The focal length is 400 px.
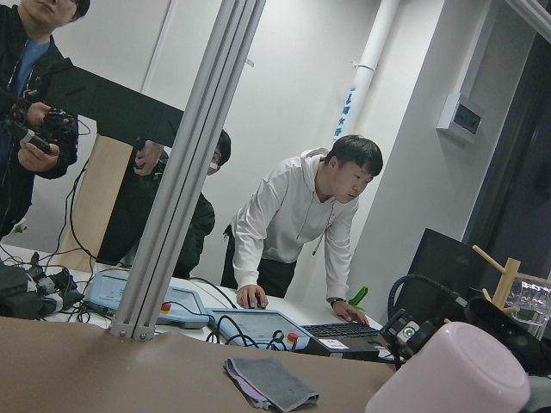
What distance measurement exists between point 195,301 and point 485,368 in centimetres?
99.1

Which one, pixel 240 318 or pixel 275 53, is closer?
pixel 240 318

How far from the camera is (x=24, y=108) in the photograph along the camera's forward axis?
3.727 feet

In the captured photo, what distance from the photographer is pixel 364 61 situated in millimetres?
2634

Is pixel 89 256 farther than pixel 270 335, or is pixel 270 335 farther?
pixel 89 256

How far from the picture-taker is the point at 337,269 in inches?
66.76

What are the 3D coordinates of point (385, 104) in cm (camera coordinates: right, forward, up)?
(70.5, 258.6, 67.4)

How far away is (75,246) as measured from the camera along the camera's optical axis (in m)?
1.14

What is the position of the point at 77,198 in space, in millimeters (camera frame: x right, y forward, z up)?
(-560, 1127, 30)

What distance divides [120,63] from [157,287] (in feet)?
6.73

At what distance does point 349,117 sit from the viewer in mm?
2658

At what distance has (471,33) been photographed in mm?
2576

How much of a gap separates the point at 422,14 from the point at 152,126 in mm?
2093

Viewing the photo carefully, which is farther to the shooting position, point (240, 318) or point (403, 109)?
point (403, 109)

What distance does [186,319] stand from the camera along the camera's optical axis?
0.98 metres

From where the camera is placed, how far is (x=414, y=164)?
257.6cm

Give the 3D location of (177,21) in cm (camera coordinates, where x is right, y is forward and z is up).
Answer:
(-58.9, 240.1, 112.8)

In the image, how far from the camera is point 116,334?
63.6cm

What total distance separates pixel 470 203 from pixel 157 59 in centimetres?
235.8

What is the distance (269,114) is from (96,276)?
6.401 ft

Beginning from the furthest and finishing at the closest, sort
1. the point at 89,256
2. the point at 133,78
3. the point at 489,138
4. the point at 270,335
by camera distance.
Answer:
the point at 489,138, the point at 133,78, the point at 89,256, the point at 270,335

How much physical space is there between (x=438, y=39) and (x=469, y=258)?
178.5 cm

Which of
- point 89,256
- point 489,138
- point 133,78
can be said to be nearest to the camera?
point 89,256
